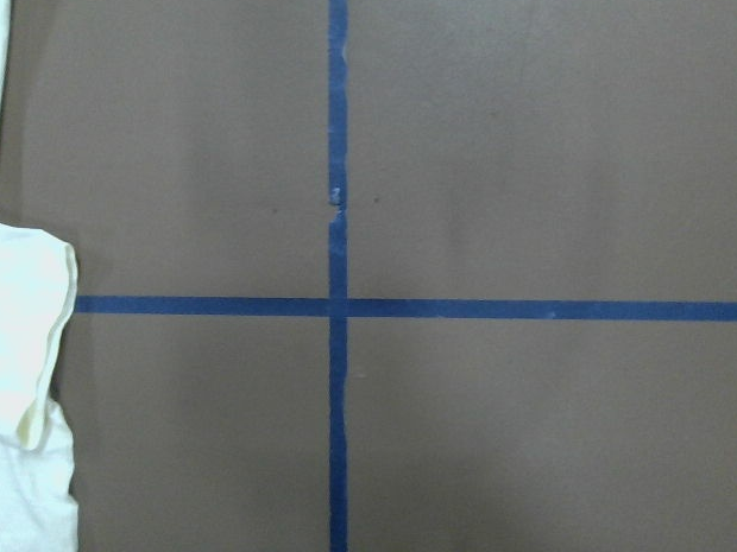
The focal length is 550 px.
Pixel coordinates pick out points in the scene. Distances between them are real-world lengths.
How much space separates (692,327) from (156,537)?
0.315 metres

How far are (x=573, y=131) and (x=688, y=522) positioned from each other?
21.6 centimetres

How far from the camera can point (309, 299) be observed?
0.982 feet

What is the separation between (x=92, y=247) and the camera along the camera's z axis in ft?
1.011

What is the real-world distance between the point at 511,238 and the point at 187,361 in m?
0.189

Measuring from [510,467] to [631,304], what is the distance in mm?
107

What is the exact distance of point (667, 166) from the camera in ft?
0.918

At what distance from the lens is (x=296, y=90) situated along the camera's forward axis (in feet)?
0.966

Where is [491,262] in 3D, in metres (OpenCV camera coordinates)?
(0.065, -0.007, 0.290)

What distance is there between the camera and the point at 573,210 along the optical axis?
0.285 m

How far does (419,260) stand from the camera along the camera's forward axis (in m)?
0.293

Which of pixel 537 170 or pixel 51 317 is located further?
pixel 51 317

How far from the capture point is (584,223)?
0.935 ft

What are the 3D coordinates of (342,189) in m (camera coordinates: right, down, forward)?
(-0.014, -0.047, 0.295)

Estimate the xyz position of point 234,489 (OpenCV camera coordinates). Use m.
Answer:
(-0.075, 0.120, 0.308)

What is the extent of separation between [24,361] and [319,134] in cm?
20.9

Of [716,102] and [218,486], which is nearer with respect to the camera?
[716,102]

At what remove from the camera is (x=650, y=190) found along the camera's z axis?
0.923ft

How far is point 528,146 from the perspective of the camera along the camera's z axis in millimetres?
285

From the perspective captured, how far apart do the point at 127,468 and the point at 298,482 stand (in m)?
0.099
